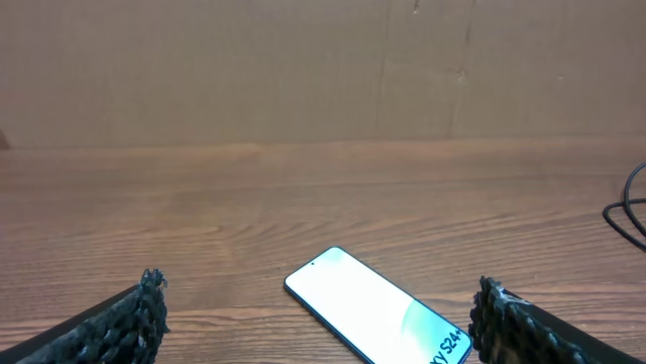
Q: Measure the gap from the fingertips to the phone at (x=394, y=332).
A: 20.0 centimeters
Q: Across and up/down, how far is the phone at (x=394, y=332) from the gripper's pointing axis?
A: right 5.8 centimeters, down 15.4 centimeters
